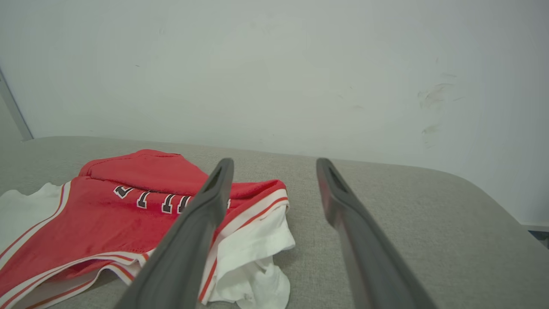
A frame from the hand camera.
Depth ordering question: the spot at (x=60, y=35) in front of the garment at (x=86, y=214) relative to the camera? Answer yes or no.
No
Camera distance of the spot at (x=158, y=16)? In centimetres, please. Reply in plain English.
Close to 55.2 centimetres.
Could you tell me how far apart the spot at (x=89, y=53) and the garment at (x=86, y=214) really are? In centimetres, please. Reply in plain English.
approx 63.5 centimetres
What's the distance to the spot at (x=153, y=212) from the camera position? In centimetres, please. Reply in plain English.
Close to 25.1 centimetres.
Seen from the camera, which is farther off, the spot at (x=89, y=53) or the spot at (x=419, y=16)? Reply in plain English.
That's the spot at (x=89, y=53).
distance from the spot at (x=419, y=16) to the spot at (x=60, y=35)? In centimetres, please. Reply in plain English.
Roughly 102.2 centimetres in a straight line.
